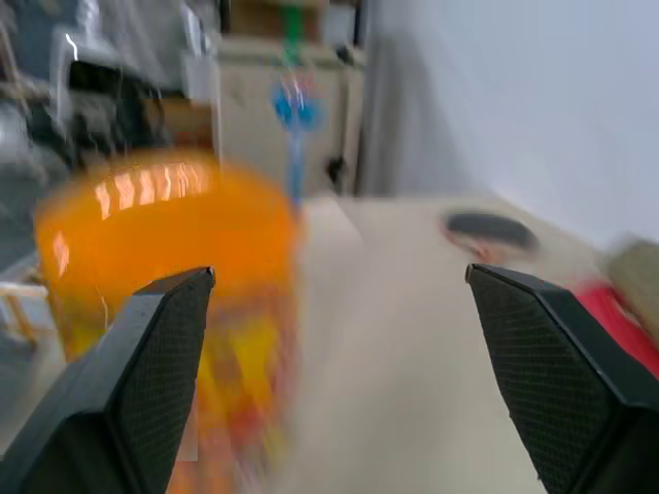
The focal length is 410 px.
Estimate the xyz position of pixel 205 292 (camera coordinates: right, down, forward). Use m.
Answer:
(-0.029, 0.012, 0.100)

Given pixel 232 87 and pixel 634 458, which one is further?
pixel 232 87

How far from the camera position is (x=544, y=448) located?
0.071 metres

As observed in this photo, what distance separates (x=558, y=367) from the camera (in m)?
0.067

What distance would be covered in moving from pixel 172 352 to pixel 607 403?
7.1cm

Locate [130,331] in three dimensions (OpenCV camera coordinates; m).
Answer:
(-0.032, 0.014, 0.067)

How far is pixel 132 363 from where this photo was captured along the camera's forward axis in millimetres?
61

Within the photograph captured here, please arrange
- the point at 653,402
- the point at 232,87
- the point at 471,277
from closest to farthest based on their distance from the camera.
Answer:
the point at 653,402 → the point at 471,277 → the point at 232,87

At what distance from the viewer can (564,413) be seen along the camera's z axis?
0.215ft

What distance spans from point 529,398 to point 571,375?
1.4 centimetres

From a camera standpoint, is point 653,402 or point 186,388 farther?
point 186,388

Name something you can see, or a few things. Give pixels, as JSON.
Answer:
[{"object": "jar", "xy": [154, 236]}, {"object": "blue lollipop", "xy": [292, 109]}]

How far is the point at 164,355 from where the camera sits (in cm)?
7.1

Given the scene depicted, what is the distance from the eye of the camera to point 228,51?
0.905m

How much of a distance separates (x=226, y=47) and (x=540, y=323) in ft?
3.214

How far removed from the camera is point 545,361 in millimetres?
71

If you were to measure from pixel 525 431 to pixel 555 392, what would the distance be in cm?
1.4

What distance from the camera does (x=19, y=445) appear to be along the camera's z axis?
0.180ft
